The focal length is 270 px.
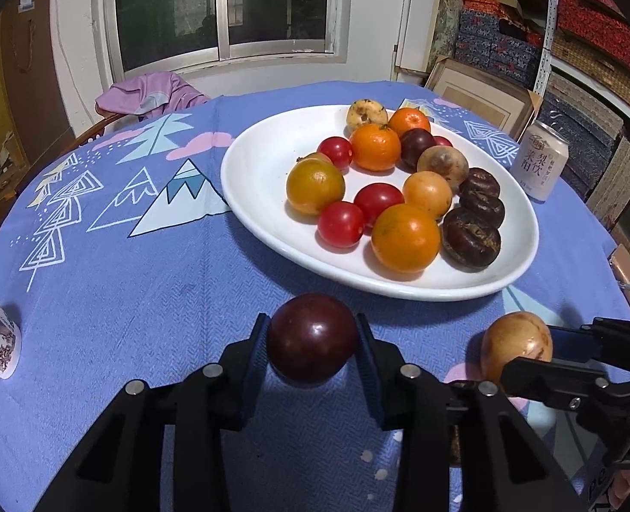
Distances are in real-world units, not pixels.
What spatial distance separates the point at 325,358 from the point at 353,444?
0.047 metres

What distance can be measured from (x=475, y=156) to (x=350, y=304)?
0.714 feet

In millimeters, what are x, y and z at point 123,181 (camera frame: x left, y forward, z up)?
(205, 222, 80)

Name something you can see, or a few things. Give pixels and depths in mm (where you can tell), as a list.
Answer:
- dark red plum (312,343): 94 mm
- pink cloth (151,93): 647 mm
- white oval plate (263,175): 197 mm
- pale drink can (538,164)

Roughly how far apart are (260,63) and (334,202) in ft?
3.936

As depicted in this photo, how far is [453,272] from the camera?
0.148 meters

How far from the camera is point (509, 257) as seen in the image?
0.140 m

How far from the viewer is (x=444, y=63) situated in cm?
102.2

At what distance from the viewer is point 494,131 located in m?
0.352

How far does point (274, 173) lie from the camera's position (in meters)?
0.205

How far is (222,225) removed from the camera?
7.10 inches

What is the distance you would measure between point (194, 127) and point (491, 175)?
348 millimetres

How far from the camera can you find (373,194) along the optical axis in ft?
0.494

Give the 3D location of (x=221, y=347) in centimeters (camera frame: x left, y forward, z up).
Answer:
(4.7, 12.3, -4.7)

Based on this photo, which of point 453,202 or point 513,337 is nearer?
point 513,337

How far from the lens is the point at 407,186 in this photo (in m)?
0.173

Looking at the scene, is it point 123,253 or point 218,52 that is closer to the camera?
point 123,253

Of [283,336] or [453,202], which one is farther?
[453,202]
